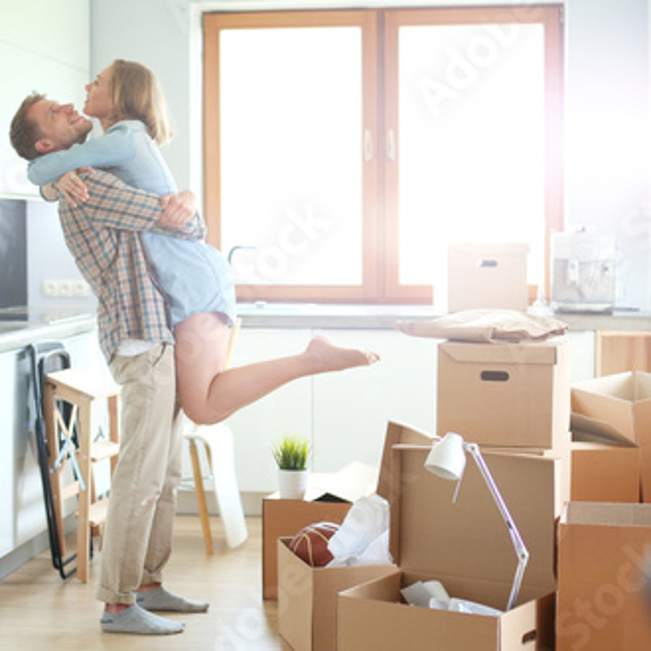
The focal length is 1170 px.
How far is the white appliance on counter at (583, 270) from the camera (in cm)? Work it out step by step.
Edge pixels: (583, 229), (583, 312)
Real span ≈ 32.1 cm
Span in the image = 312 - 229 = 83 px
Depth = focal length · real span / span in the image = 1170 · 32.1 / 83 = 452.5 cm
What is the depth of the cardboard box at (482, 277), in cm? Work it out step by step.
Edge pixels: (445, 277), (527, 277)
Real span ≈ 30.8 cm
Span in the image = 527 - 445 = 82 px
Depth = focal length · real span / span in the image = 1170 · 30.8 / 82 = 439.5 cm
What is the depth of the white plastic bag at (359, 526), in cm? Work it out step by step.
Edge pixels: (362, 496), (362, 565)
Real span ≈ 17.5 cm
Span in the image = 565 - 496 = 69 px
Depth = focal length · real span / span in the image = 1170 · 17.5 / 69 = 296.7 cm
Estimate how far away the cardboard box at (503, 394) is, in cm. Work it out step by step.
Edge pixels: (435, 394), (569, 394)
Real span ≈ 34.0 cm
Span in the image = 569 - 435 = 134 px
Depth = focal length · real span / span in the image = 1170 · 34.0 / 134 = 296.9 cm
